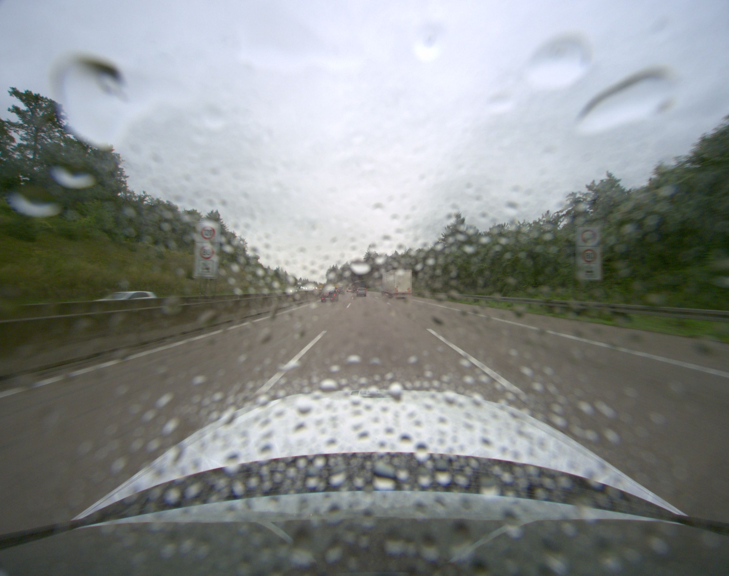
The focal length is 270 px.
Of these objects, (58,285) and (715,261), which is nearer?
(715,261)

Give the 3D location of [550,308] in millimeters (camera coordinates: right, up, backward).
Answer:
(9638, -1185, -14530)

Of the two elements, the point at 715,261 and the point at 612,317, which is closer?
the point at 612,317

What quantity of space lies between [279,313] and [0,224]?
3801cm

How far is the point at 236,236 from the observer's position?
567 inches

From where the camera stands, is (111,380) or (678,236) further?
(678,236)

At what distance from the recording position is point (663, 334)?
8.10 metres

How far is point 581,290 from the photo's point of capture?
63.1 ft

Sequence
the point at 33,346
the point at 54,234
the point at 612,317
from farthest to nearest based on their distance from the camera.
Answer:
the point at 54,234, the point at 612,317, the point at 33,346

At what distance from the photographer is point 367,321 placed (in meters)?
12.7

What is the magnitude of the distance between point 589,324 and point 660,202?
28.8 ft

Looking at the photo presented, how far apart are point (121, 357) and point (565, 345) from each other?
438 inches

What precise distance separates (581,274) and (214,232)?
62.8ft

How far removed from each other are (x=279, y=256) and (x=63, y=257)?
3602cm

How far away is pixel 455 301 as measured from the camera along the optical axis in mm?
28092

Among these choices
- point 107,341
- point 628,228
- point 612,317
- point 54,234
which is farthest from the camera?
point 54,234

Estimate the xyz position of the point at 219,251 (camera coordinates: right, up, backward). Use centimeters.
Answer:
(-736, 167, -1337)

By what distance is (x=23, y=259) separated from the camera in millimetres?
27803

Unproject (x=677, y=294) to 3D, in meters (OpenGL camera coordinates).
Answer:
(14.93, -0.40, -13.21)

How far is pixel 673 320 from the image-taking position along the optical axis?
29.8 ft

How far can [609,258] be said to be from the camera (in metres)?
17.0

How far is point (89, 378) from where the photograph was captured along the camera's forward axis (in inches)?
200

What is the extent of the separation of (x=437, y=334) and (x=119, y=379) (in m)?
7.74
